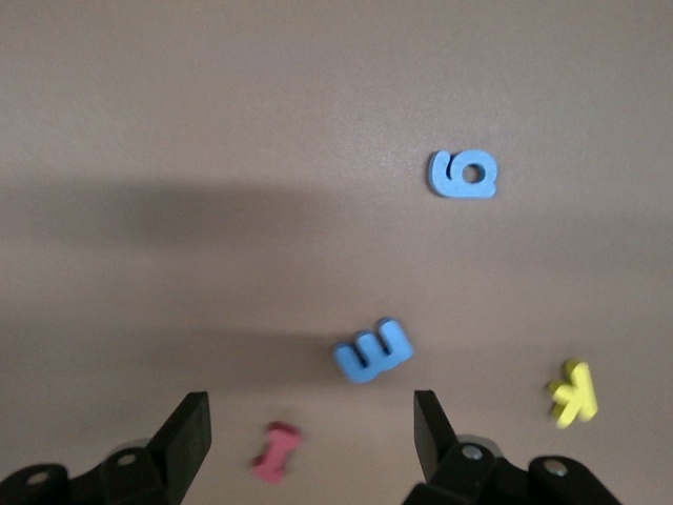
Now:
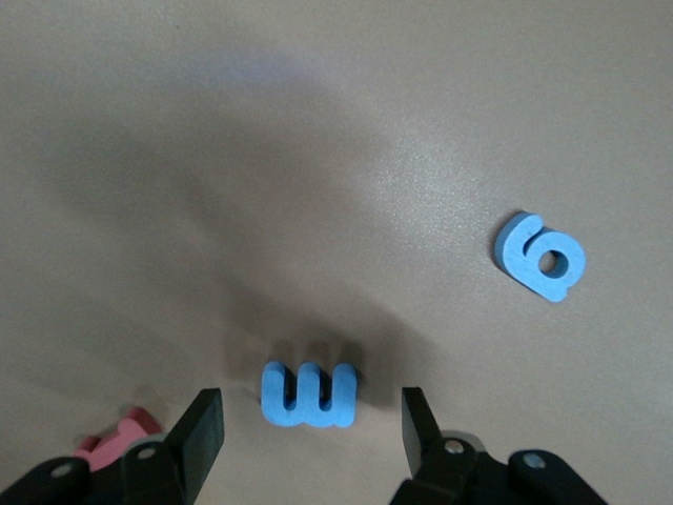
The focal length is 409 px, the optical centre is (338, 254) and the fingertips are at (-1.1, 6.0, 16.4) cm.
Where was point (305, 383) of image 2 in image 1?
[366, 345]
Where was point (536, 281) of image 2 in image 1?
[470, 190]
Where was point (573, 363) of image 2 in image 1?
[527, 238]
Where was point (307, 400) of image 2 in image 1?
[374, 355]
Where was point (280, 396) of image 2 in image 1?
[354, 363]
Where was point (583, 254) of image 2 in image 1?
[489, 155]
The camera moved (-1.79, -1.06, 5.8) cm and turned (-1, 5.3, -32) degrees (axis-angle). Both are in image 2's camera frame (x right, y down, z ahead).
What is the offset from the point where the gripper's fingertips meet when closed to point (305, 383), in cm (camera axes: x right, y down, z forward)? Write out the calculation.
Same point in image 1: (366, 345)
Lens distortion: small
Corrected for the turn = (366, 345) rotated by (1, -5.3, 32) degrees = (280, 329)
Parallax in y = 329 - 383 = -54 px
Pixels from centre = 329 - 254 = 75 px
Depth = (focal length · move down - pixels from centre · move ahead) / parallax = (409 · (-1.06) - 75 · 5.8) / (-54) = (-433.54 - 435) / (-54) = -868.54 / (-54) = 16.1 cm
Right of the camera = (x - centre x) · depth / focal length = (305 - 338) · 16.1 / 409 = -1.3 cm
Down from the camera = (y - centre y) · depth / focal length = (383 - 254) · 16.1 / 409 = 5.1 cm
Offset = (right, down, depth) - fingertips = (-1.3, 5.1, 16.1) - (-1.1, 6.0, 16.4) = (-0.2, -0.9, -0.3) cm
Would the fingertips close on that exact spot? yes
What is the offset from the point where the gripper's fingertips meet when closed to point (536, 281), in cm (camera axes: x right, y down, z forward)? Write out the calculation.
Same point in image 1: (470, 190)
Lens distortion: small
Corrected for the turn = (470, 190) rotated by (1, -5.3, 32) degrees = (447, 252)
Parallax in x = 447 - 536 = -89 px
Pixels from centre = 447 - 338 = 109 px
Depth = (focal length · move right - pixels from centre · move ahead) / parallax = (409 · (-1.79) - 109 · 5.8) / (-89) = (-732.11 - 632.2) / (-89) = -1364.31 / (-89) = 15.3 cm
Right of the camera = (x - centre x) · depth / focal length = (536 - 338) · 15.3 / 409 = 7.4 cm
Down from the camera = (y - centre y) · depth / focal length = (281 - 254) · 15.3 / 409 = 1.0 cm
Offset = (right, down, depth) - fingertips = (7.4, 1.0, 15.3) - (-1.1, 6.0, 16.4) = (8.5, -5.0, -1.1) cm
Would the fingertips close on that exact spot? no
